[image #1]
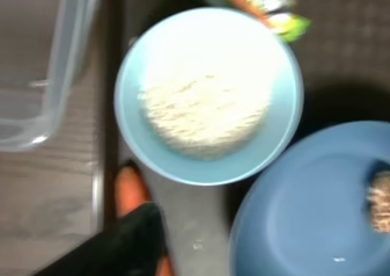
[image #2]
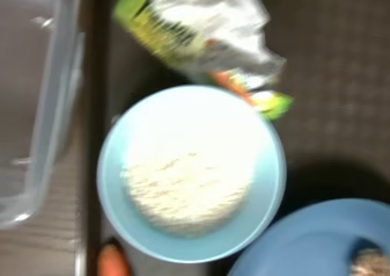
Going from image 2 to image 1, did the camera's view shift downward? yes
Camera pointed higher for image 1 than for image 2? no
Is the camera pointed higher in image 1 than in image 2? no
